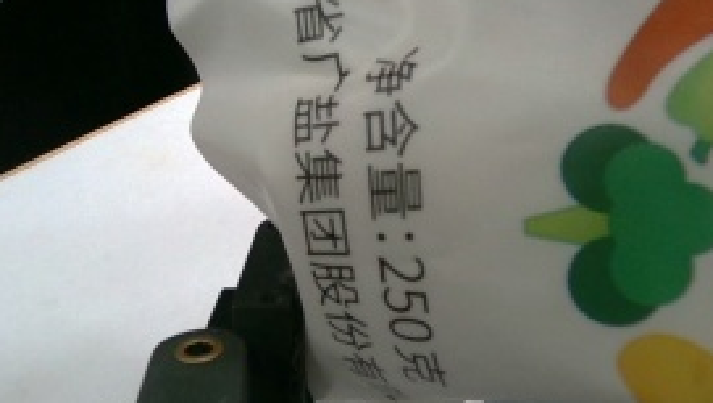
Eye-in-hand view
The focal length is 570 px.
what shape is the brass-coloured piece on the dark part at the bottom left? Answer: a ring
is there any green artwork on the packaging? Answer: yes, there is
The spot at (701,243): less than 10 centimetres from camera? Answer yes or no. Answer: yes
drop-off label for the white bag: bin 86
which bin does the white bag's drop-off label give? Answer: The label gives bin 86.
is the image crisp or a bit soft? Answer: a bit soft
